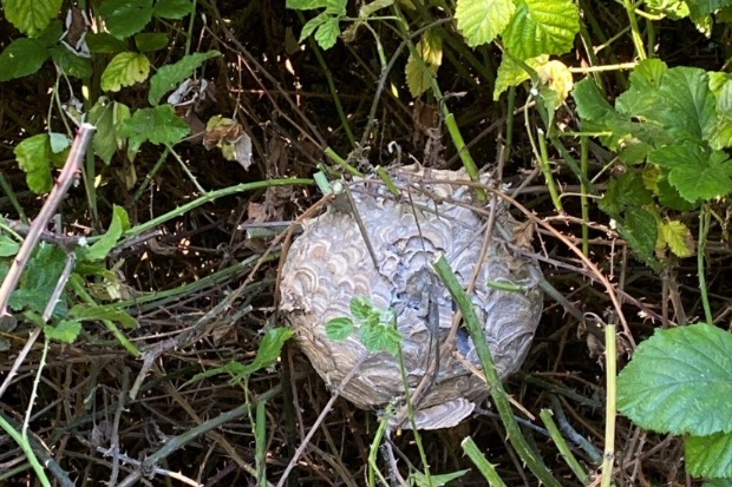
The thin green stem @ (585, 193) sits 1.2 m from the camera.
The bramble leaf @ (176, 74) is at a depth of 1.3 m.
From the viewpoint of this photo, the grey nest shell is 1.3 m away.
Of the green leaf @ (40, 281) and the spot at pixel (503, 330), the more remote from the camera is the spot at pixel (503, 330).
